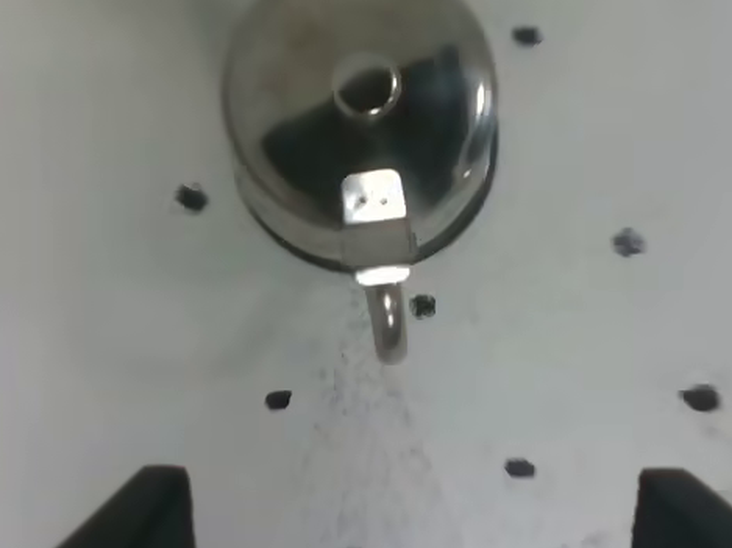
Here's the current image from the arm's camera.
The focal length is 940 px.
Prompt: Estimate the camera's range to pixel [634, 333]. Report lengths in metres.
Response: Looks like 0.342m.

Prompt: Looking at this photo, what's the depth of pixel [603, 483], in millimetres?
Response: 339mm, roughly.

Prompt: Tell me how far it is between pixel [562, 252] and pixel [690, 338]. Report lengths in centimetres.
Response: Close to 5.5cm.

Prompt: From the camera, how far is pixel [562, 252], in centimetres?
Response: Looks like 34.4cm.

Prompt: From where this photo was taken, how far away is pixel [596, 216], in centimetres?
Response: Looks like 34.5cm.

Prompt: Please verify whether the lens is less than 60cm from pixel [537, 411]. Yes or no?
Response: yes

